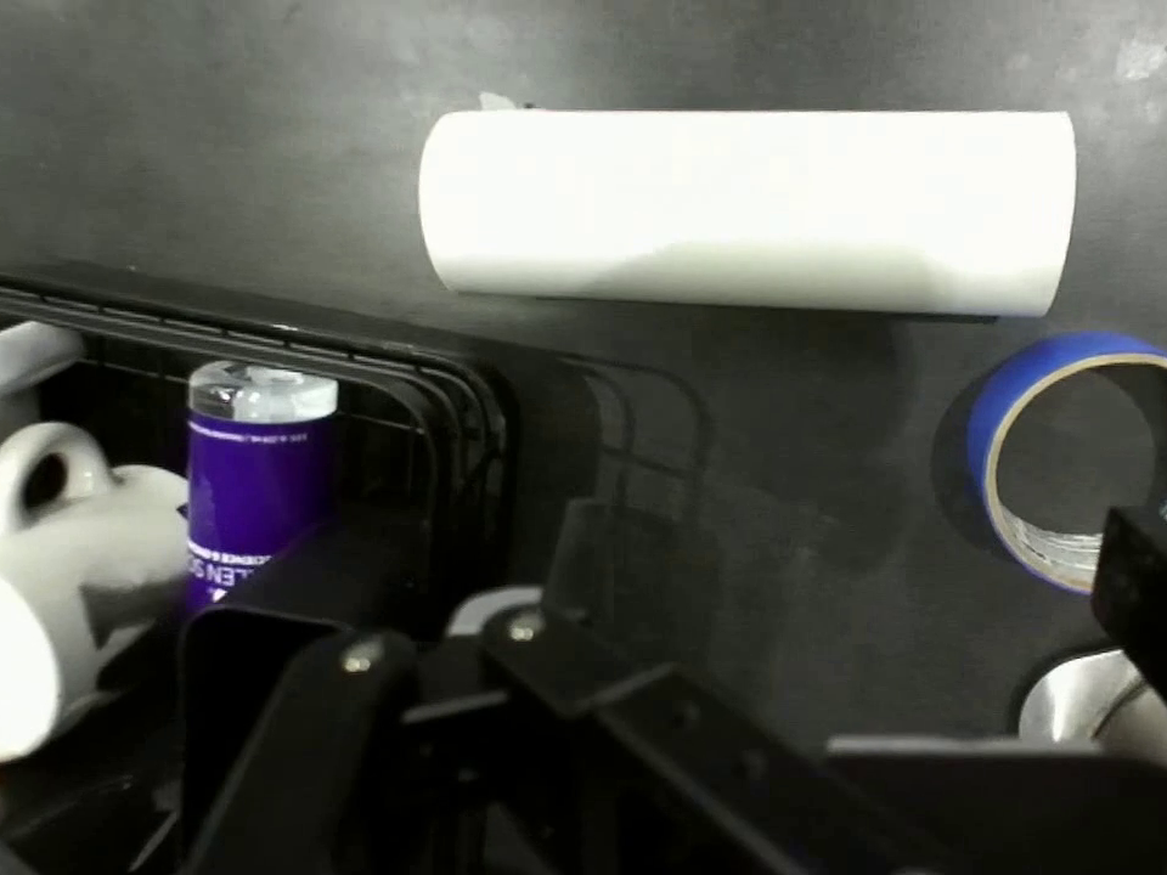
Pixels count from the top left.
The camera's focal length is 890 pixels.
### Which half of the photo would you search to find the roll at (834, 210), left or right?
right

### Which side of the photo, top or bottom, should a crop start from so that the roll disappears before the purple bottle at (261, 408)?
top

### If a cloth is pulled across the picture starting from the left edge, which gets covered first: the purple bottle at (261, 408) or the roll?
the purple bottle

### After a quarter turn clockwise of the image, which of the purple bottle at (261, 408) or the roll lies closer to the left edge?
the purple bottle

